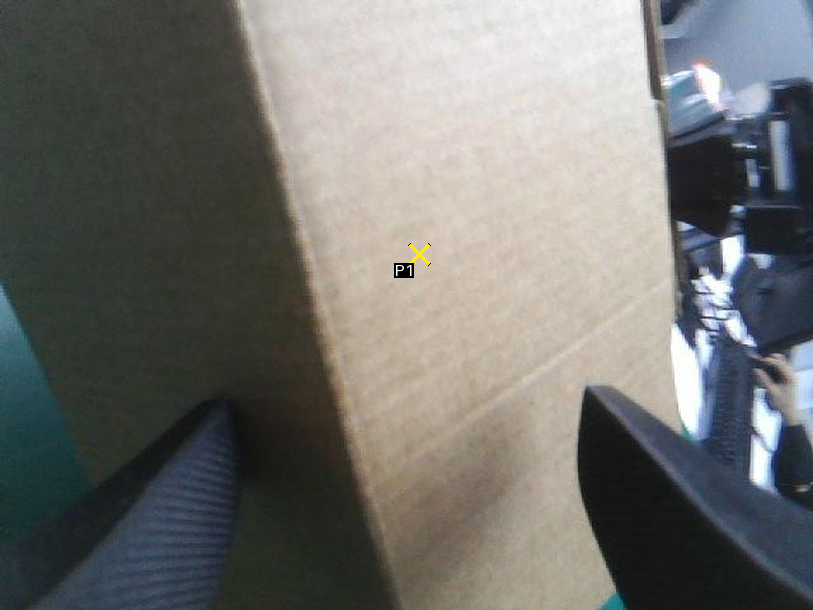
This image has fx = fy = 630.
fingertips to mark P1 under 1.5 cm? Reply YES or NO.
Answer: NO
